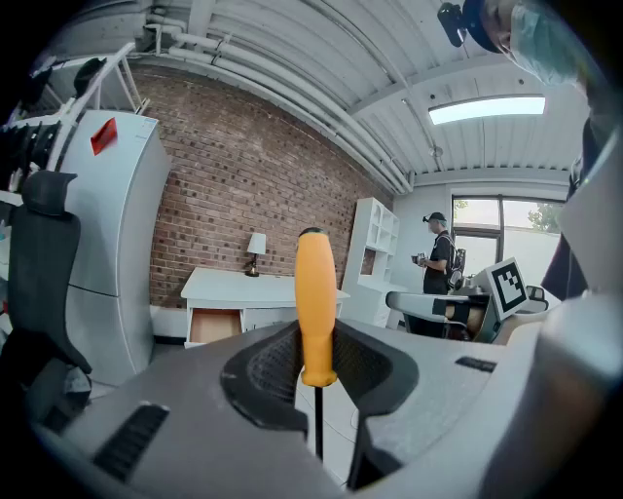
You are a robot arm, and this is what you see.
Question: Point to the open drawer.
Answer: (214,325)

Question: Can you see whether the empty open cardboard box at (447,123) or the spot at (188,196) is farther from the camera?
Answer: not in frame

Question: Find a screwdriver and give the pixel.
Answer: (316,306)

